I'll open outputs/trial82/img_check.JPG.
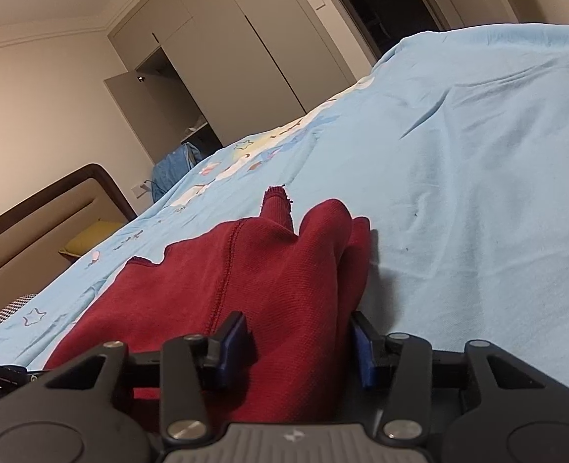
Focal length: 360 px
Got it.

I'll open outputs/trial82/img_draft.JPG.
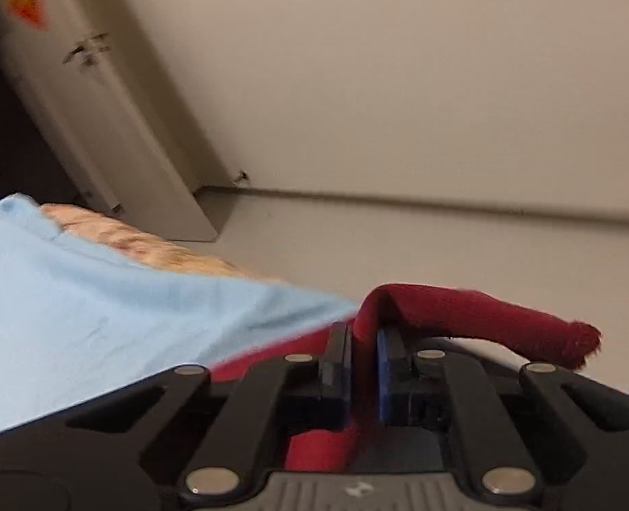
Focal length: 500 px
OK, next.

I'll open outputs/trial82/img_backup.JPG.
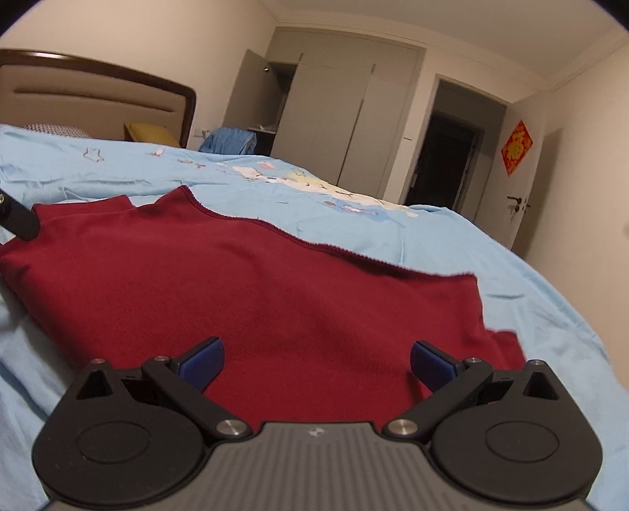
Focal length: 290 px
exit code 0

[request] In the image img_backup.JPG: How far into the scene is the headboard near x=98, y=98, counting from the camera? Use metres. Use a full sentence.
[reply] The image puts the headboard near x=98, y=98 at a depth of 1.12m.
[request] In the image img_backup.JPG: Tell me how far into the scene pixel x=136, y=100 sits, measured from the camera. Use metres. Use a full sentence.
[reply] In camera coordinates, pixel x=136, y=100 has a depth of 1.40m.
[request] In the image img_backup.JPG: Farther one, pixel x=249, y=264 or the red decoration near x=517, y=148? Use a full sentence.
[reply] Comparing pixel x=249, y=264 with the red decoration near x=517, y=148, the object at greater depth is the red decoration near x=517, y=148.
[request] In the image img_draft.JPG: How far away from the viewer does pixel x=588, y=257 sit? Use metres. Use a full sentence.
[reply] The z-distance from the camera to pixel x=588, y=257 is 1.05m.
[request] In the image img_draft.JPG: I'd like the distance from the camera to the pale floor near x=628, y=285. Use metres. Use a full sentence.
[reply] The estimated depth of the pale floor near x=628, y=285 from the camera is 0.93m.
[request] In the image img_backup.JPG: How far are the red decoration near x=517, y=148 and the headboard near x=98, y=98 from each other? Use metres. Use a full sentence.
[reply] The red decoration near x=517, y=148 and the headboard near x=98, y=98 sit about 3.16m from each other.
